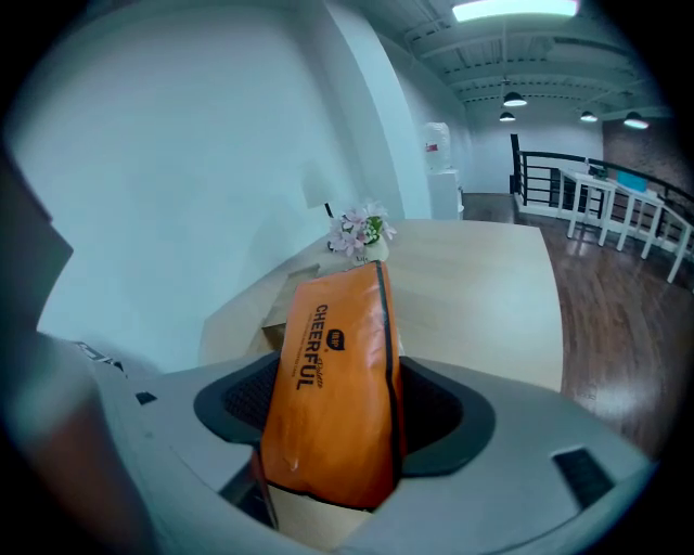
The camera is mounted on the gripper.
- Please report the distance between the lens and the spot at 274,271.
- approximately 30.9 in
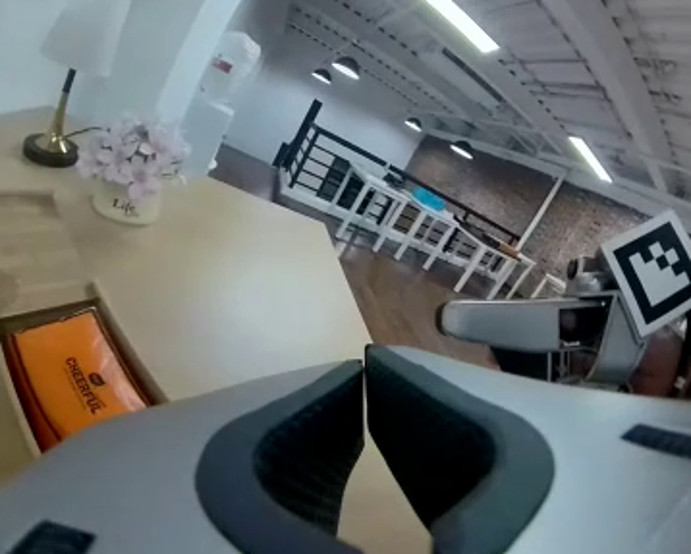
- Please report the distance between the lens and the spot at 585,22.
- approximately 46.0 in
